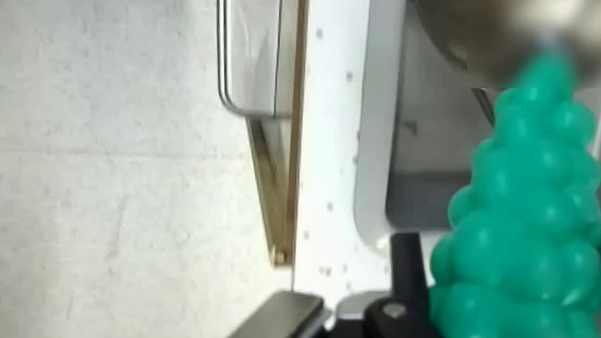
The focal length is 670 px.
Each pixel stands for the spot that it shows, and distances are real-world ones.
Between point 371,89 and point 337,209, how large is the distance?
0.187 feet

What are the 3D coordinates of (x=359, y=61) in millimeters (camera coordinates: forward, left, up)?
(285, -25, 45)

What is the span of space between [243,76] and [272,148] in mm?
48

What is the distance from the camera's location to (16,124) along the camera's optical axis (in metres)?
0.83

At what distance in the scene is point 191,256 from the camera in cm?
90.2

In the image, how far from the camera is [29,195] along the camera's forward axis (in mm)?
856

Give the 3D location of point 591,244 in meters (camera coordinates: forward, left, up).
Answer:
(0.147, -0.067, -0.017)

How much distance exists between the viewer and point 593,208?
14.7 centimetres

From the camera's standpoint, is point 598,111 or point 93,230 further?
point 93,230

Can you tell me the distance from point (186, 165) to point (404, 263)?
73.5 cm

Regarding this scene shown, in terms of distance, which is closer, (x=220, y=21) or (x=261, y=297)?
(x=220, y=21)

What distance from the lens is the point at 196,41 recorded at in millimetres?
816

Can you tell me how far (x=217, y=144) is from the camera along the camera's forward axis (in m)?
0.86

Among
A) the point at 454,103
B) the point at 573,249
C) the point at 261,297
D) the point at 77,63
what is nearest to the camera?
the point at 573,249

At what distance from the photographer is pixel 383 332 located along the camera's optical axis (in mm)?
115

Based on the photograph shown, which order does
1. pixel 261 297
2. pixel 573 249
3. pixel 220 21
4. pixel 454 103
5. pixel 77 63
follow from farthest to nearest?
1. pixel 261 297
2. pixel 77 63
3. pixel 220 21
4. pixel 454 103
5. pixel 573 249

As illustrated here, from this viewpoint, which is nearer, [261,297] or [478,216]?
[478,216]

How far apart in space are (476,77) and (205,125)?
1.887 ft

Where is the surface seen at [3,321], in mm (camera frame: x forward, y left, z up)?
(905, 370, -193)

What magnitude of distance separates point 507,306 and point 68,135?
76.7 cm

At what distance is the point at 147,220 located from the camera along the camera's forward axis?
2.888ft

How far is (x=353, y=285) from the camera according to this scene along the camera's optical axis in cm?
32.2

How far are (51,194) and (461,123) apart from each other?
2.070 ft
